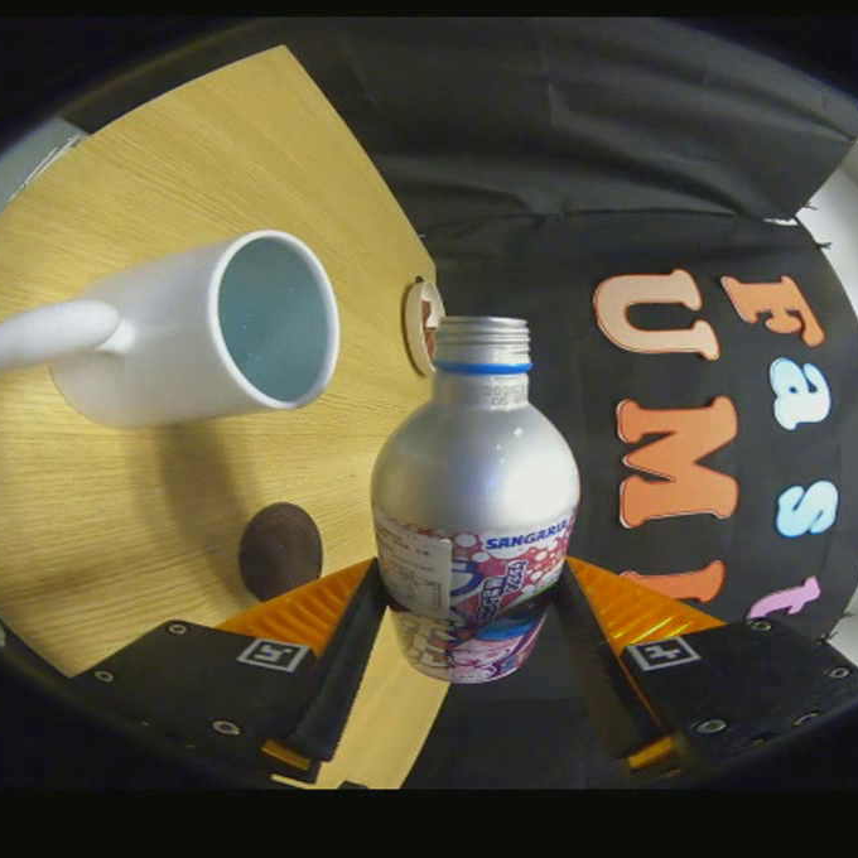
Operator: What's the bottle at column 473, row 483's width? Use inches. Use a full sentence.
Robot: To fit around the bottle at column 473, row 483, the fingers should spread 2.4 inches.
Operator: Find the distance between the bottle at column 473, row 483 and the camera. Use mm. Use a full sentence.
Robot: The estimated depth of the bottle at column 473, row 483 from the camera is 104 millimeters.
